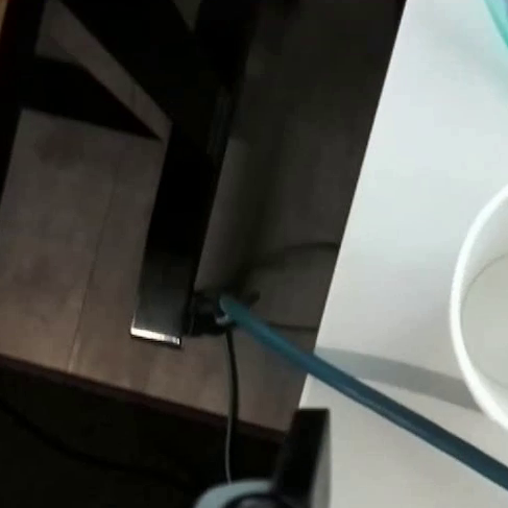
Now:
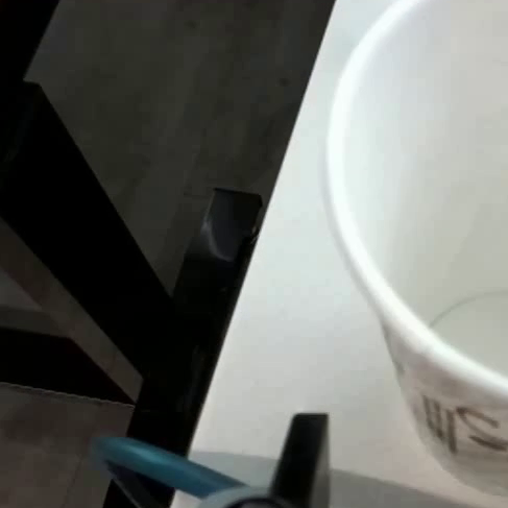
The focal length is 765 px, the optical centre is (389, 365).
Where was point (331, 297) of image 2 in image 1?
[407, 240]
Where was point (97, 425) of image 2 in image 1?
[127, 153]
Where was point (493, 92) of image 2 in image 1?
out of view
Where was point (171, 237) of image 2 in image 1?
out of view
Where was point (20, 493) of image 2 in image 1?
[62, 216]
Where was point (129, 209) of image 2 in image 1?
out of view
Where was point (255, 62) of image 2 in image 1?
out of view
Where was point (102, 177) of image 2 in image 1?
out of view
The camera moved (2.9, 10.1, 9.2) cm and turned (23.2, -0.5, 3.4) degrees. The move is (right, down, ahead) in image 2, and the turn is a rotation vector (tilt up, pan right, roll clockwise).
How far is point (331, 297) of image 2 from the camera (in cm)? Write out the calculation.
Same point in image 1: (407, 240)
Lens distortion: small
Corrected for the turn = (407, 240) rotated by (-23.2, 0.5, -3.4) degrees = (416, 553)
Parallax in y = 553 - 297 = 256 px
Pixels from centre = 553 - 365 = 188 px
Depth = (focal length * move down - pixels from centre * move ahead) / parallax = (765 * 10.1 - 188 * 9.2) / 256 = (7726.5 - 1729.6) / 256 = 5996.9 / 256 = 23.4 cm
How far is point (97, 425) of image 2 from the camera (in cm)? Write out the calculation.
Same point in image 1: (127, 153)
Lens distortion: small
Corrected for the turn = (127, 153) rotated by (-23.2, 0.5, -3.4) degrees = (138, 484)
Parallax in y = 484 - 425 = 59 px
Pixels from centre = 484 - 365 = 119 px
Depth = (focal length * move down - pixels from centre * move ahead) / parallax = (765 * 10.1 - 119 * 9.2) / 59 = (7726.5 - 1094.8) / 59 = 6631.7 / 59 = 112.4 cm
